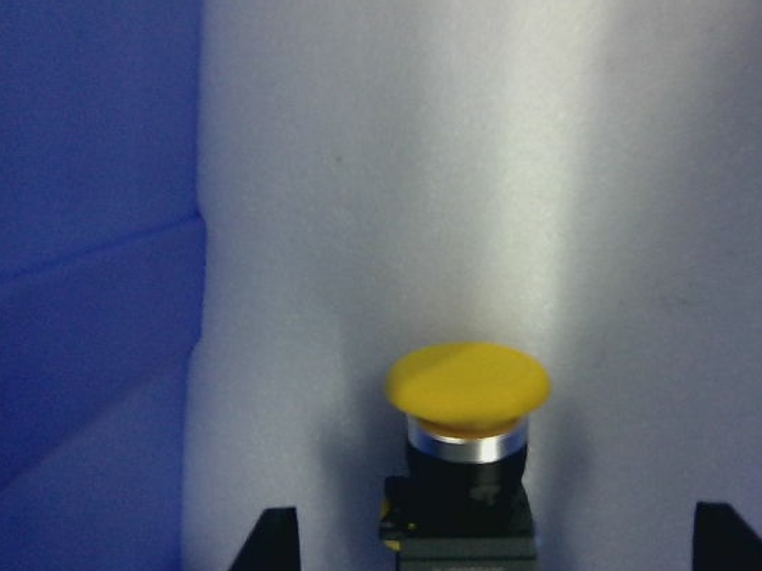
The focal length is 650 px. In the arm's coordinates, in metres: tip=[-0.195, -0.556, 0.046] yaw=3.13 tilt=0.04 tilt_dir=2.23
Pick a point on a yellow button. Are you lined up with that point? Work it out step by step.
Yellow button: pixel (461, 386)
Going straight down, the gripper lands at: (492, 521)
Gap right in the picture ≈ -0.006 m
Gap up in the picture ≈ 0.035 m
Picture right, in the arm's axes = (cos(yaw), sin(yaw)) = (cos(3.13), sin(3.13)) = (-1.000, 0.012)
Picture up, in the arm's axes = (-sin(yaw), cos(yaw)) = (-0.012, -1.000)
Move = gap right × picture right + gap up × picture up = -0.006 × (-1.000, 0.012) + 0.035 × (-0.012, -1.000) = (0.006, -0.035) m
New position = tip + move = (-0.195, -0.556) + (0.006, -0.035) = (-0.189, -0.591) m
Distance to move = √(0.006² + (-0.035)²) = 0.036 m
Lined up (within 0.02 m)? 0.036 ≥ 0.02, so no
